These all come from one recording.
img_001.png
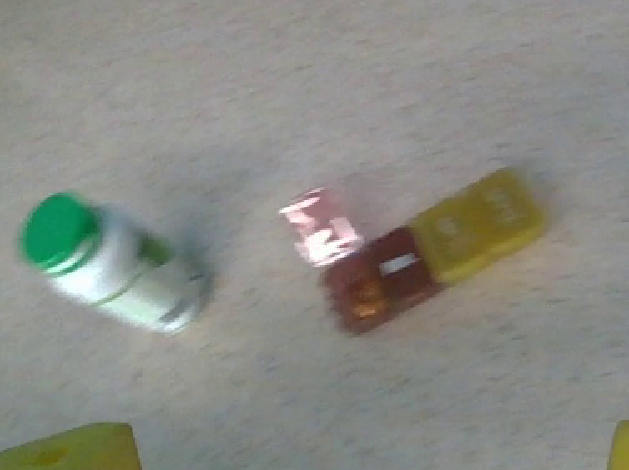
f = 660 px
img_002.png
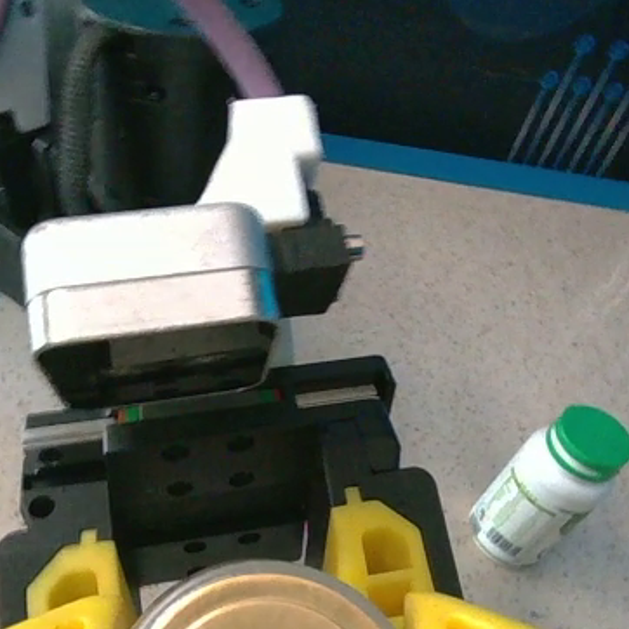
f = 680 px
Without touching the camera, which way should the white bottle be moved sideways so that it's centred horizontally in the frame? Left.
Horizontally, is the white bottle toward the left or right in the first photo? Left.
